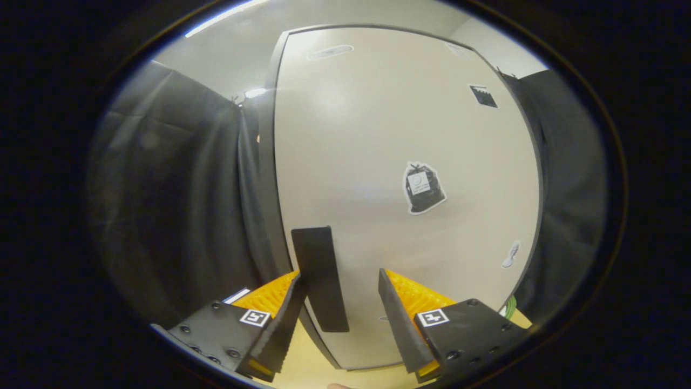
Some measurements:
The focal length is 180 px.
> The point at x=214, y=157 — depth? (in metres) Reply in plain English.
Depth: 0.687 m.
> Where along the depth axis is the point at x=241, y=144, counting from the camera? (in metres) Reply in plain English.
Somewhere near 0.804 m.
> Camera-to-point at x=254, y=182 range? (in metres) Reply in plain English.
Estimated at 0.764 m.
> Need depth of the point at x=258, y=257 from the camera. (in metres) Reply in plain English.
The point at x=258, y=257 sits about 0.792 m away.
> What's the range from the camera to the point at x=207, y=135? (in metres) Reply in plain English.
Close to 0.626 m.
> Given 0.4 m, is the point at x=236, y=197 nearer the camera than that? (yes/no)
No
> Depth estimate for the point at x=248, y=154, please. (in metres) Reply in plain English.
It's 0.775 m away.
